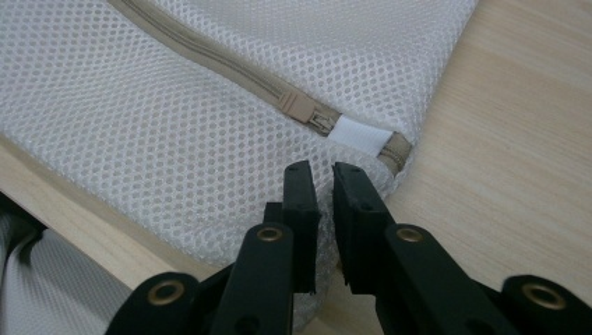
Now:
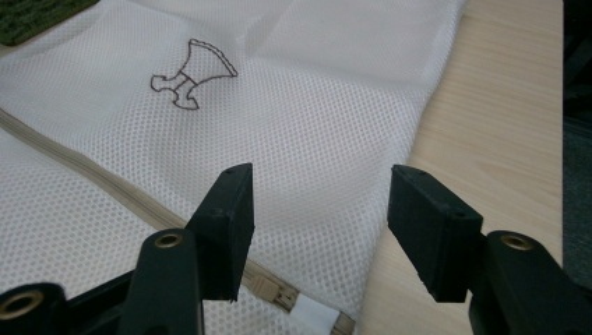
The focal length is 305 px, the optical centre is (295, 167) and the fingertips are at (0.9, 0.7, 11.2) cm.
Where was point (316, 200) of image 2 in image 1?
[365, 22]
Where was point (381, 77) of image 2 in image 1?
out of view
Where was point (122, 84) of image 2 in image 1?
out of view
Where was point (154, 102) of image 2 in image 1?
out of view
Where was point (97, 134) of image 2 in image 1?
out of view
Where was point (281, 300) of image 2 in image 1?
[316, 122]
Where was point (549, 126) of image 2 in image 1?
out of view
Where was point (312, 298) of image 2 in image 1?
[356, 119]
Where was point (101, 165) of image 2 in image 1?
out of view
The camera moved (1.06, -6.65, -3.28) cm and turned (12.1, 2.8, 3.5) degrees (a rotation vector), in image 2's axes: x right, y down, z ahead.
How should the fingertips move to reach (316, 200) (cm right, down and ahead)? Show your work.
Same point in image 1: (365, 22)
Lens distortion: small
With the camera's turn undone = (365, 22) rotated by (-12.1, -2.8, -3.5) degrees = (339, 92)
Parallax in y = 92 − 200 = -108 px
Pixels from centre = 92 − 167 = -75 px
Depth = (focal length × move down − pixels from centre × move ahead) ÷ parallax = (305 × (-6.65) − (-75) × (-3.28)) ÷ (-108) = (-2028.25 − 246) ÷ (-108) = -2274.25 ÷ (-108) = 21.1 cm
Right of the camera = (x − centre x) × depth ÷ focal length = (316 − 295) × 21.1 ÷ 305 = 1.5 cm
Down from the camera = (y − centre y) × depth ÷ focal length = (200 − 167) × 21.1 ÷ 305 = 2.3 cm
From the fingertips = (right, down, depth) − fingertips = (1.5, 2.3, 21.1) − (0.9, 0.7, 11.2) = (0.6, 1.6, 9.9) cm
Between the fingers? no
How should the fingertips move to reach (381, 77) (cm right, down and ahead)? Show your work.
Same point in image 1: out of view, so can't triangulate
Depth by eye ≈ 27.7 cm
Right of the camera = (x − centre x) × depth ÷ focal length = (381 − 295) × 27.7 ÷ 305 = 7.8 cm
Down from the camera = (y − centre y) × depth ÷ focal length = (77 − 167) × 27.7 ÷ 305 = -8.2 cm
From the fingertips = (right, down, depth) − fingertips = (7.8, -8.2, 27.7) − (0.9, 0.7, 11.2) = (6.9, -8.9, 16.5) cm
Between the fingers? no
